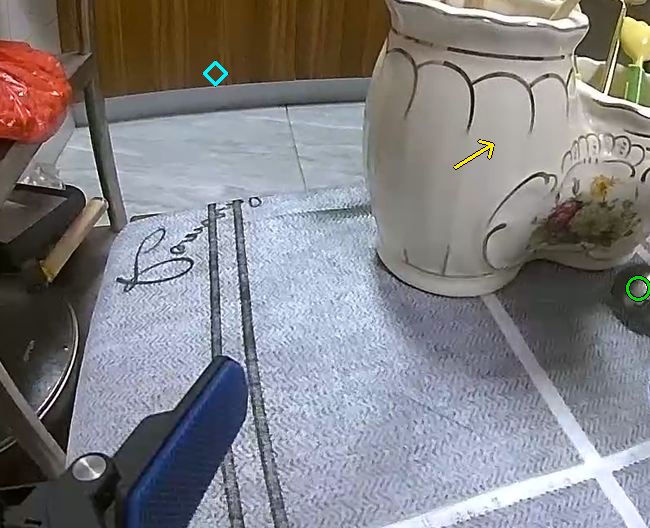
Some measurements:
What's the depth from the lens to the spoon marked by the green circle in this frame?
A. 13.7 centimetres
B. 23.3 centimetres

B.

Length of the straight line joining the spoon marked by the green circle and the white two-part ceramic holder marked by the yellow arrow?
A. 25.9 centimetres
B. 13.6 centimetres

B.

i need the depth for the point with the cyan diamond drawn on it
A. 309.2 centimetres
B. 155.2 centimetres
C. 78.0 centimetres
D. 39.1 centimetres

B.

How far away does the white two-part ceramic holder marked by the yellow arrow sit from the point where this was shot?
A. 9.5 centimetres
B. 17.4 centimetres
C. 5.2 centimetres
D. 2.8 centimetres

B.

